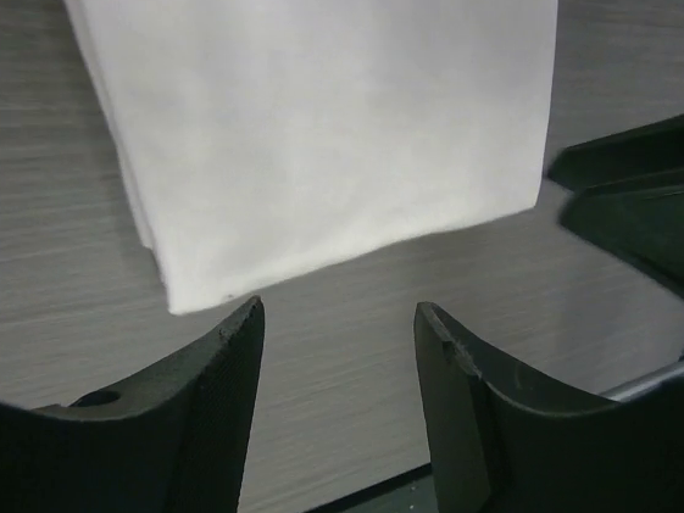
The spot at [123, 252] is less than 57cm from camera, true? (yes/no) Yes.
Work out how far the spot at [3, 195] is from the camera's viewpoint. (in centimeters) 21.6
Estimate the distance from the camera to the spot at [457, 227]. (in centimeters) 31.3
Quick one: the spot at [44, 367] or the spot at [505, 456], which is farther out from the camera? spot at [44, 367]
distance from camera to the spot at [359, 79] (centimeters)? 24.2
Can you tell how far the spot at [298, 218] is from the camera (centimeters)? 25.7
